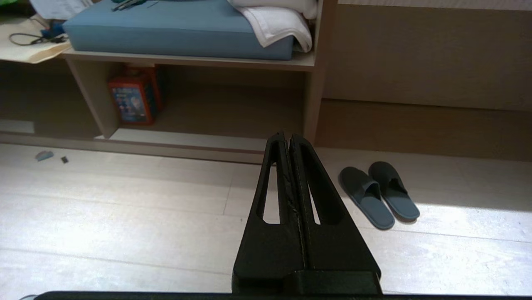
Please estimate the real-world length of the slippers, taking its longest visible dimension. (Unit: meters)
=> 0.261 m or so.
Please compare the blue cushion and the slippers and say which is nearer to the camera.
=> Should be the blue cushion.
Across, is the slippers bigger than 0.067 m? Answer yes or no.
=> Yes
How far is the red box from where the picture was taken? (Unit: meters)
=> Around 1.066 m.
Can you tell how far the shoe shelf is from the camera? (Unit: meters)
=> Its depth is about 1.071 m.
